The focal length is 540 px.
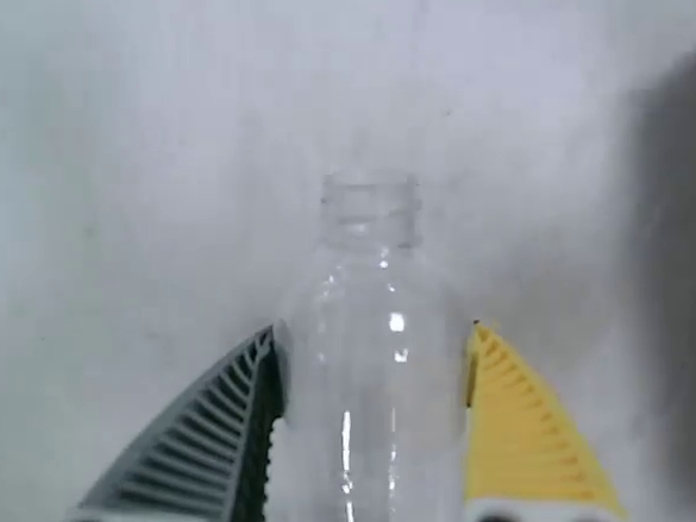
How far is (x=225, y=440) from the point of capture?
92mm

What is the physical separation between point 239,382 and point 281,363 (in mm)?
13

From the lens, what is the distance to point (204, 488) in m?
0.082

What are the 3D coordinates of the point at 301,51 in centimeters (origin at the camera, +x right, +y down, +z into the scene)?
(-1.5, -6.9, 17.7)

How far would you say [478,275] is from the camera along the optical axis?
0.552 feet

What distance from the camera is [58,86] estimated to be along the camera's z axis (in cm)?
18.5

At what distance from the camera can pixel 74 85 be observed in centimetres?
18.4

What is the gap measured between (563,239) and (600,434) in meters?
0.060

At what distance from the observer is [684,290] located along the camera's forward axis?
0.161m

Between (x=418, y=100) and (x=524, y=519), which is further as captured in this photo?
(x=418, y=100)

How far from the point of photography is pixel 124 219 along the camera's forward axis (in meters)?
0.180

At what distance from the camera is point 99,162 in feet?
0.598

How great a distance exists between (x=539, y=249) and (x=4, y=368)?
0.180m

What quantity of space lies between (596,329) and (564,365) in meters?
0.015

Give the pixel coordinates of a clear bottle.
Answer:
(372,213)

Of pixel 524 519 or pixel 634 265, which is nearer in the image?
pixel 524 519

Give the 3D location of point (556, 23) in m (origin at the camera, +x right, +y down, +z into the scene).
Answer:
(0.065, -0.075, 0.169)
